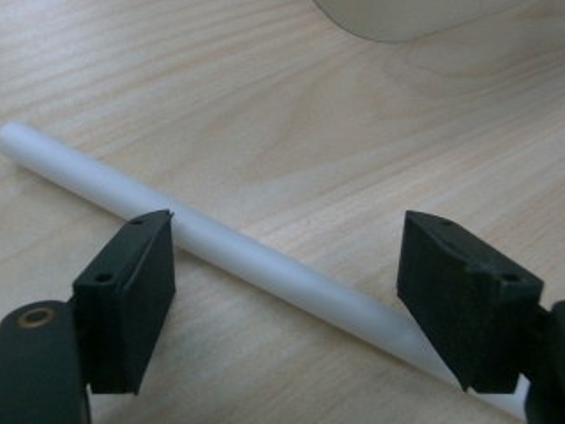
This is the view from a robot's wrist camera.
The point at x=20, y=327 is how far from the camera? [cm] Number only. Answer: 5.9
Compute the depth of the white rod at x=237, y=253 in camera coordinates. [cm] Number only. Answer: 10.3
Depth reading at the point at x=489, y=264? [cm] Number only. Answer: 7.2
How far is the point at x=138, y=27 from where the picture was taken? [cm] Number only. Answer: 14.4
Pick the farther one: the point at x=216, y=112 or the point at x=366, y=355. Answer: point at x=216, y=112
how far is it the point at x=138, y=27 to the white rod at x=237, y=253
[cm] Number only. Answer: 10.1
